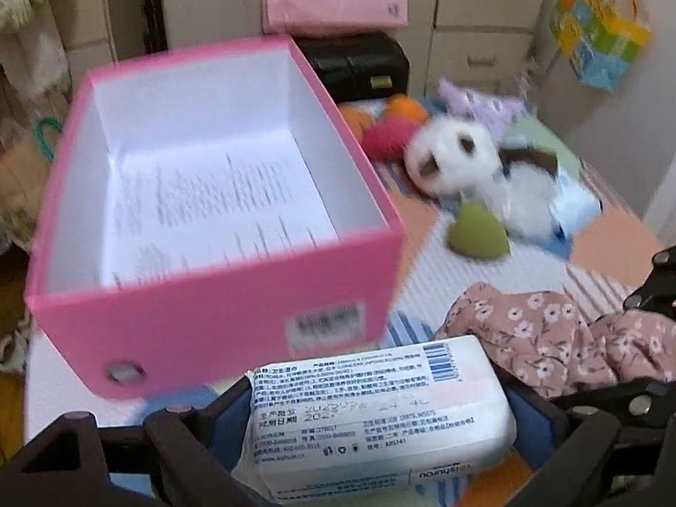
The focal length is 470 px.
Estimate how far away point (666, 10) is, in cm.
74.5
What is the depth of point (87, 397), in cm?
26.8
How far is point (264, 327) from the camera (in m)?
0.256
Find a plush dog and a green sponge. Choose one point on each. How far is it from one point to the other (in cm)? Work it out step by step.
Plush dog: at (467, 171), depth ≈ 39.0 cm
Green sponge: at (477, 234), depth ≈ 36.8 cm
Offset in the image plane ≈ 5.6 cm
Depth offset = 39.0 - 36.8 = 2.2 cm
Distance = sqrt(offset in the image plane^2 + depth offset^2) = sqrt(5.6^2 + 2.2^2) = 6.0 cm
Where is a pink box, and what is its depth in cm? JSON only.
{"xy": [209, 228], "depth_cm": 37.9}
